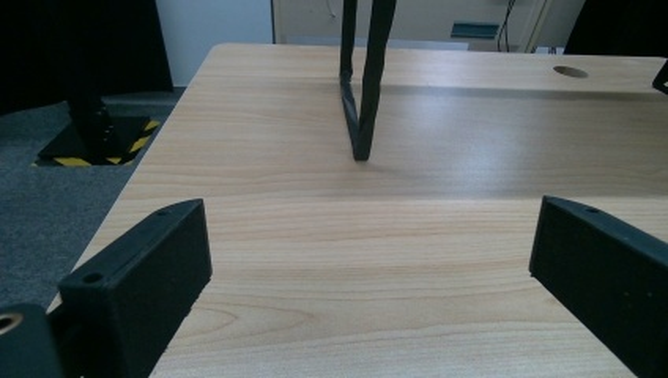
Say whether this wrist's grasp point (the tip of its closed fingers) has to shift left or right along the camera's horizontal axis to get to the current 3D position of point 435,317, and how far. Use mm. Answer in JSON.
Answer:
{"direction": "right", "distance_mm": 40}

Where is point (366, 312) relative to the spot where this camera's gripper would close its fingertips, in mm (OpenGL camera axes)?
(6, -52, -52)

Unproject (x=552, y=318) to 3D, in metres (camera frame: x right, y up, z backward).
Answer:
(0.108, -0.064, -0.169)

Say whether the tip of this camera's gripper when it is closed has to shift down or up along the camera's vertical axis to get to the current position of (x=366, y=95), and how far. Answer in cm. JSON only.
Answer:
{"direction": "up", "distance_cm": 6.9}

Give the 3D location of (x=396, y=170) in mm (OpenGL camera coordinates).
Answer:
(48, 14, -263)

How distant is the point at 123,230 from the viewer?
19.7cm

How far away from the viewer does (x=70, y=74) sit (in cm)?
115.9

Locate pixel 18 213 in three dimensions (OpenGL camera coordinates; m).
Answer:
(-1.025, -0.078, -1.101)

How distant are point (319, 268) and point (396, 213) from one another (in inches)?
2.66

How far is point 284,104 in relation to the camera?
1.123ft

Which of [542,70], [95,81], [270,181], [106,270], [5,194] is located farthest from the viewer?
[95,81]

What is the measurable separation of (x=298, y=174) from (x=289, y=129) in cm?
6.7

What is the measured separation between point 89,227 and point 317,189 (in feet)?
3.732

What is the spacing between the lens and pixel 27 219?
108.3 centimetres

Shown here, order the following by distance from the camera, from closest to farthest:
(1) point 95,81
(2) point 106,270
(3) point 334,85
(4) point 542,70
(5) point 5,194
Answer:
(2) point 106,270, (3) point 334,85, (4) point 542,70, (5) point 5,194, (1) point 95,81

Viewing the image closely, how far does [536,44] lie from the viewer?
5.438 feet

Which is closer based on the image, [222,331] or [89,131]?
[222,331]

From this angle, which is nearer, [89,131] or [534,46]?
[89,131]

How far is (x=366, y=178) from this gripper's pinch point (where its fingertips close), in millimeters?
140

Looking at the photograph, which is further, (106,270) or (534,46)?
(534,46)

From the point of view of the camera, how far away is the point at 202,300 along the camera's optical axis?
0.165 meters

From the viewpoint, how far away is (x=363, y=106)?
0.232 metres

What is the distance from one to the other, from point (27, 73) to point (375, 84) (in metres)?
1.958

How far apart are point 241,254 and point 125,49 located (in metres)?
1.538

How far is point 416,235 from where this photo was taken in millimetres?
209

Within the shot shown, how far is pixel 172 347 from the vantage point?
14.7 cm

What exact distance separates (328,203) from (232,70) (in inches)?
10.41
